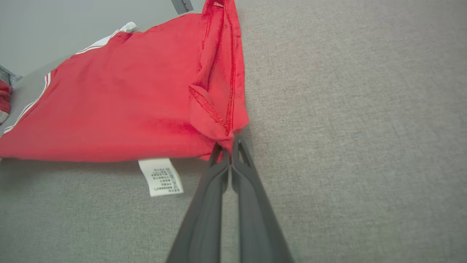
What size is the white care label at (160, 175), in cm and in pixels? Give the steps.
Real size: about 3.0 cm
Edges: (155, 159), (168, 194)
Size in the image = sqrt((168 - 155)^2 + (194 - 159)^2) = 37 px
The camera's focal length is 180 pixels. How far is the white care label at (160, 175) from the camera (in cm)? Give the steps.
Depth = focal length * real size / size in the image = 180 * 3.0 / 37 = 14.6 cm
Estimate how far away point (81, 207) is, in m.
0.184
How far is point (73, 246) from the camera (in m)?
0.169
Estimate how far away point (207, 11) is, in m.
0.280
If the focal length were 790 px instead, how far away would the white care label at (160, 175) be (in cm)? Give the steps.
Depth = focal length * real size / size in the image = 790 * 3.0 / 37 = 64.1 cm
